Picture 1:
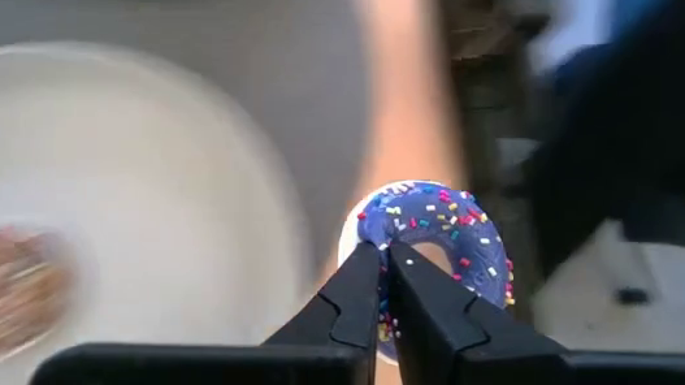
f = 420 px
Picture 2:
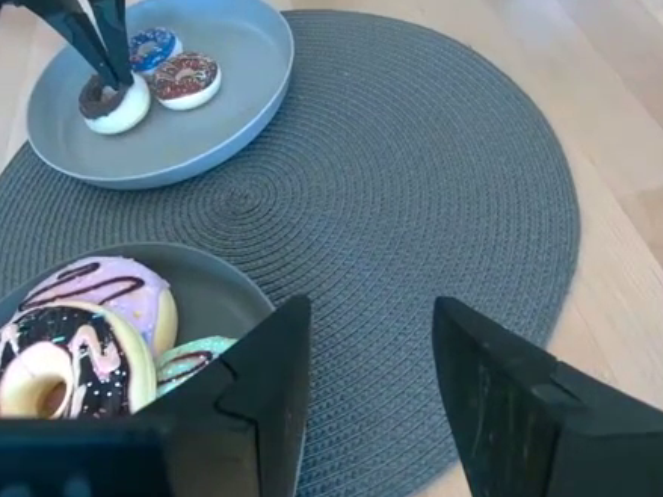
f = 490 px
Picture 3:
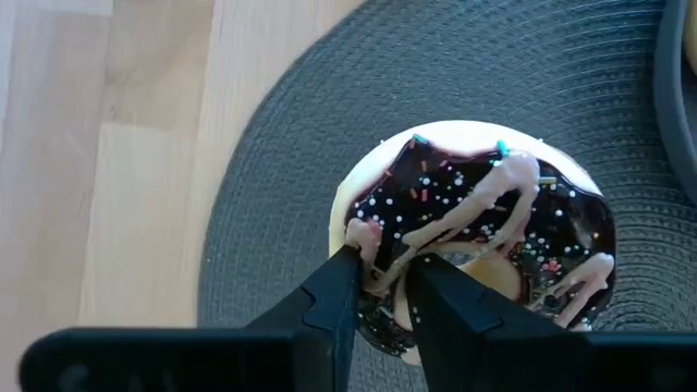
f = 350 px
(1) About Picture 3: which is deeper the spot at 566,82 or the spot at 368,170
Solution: spot at 566,82
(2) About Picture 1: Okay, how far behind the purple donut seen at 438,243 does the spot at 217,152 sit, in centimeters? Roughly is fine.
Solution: 7
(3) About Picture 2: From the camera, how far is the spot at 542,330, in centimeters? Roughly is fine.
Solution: 23
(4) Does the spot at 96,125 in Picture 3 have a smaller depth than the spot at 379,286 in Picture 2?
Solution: yes
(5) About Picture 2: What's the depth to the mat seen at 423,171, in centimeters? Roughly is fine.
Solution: 29
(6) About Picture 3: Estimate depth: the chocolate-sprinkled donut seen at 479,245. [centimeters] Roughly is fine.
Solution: 9
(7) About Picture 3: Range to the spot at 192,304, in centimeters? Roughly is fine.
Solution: 16
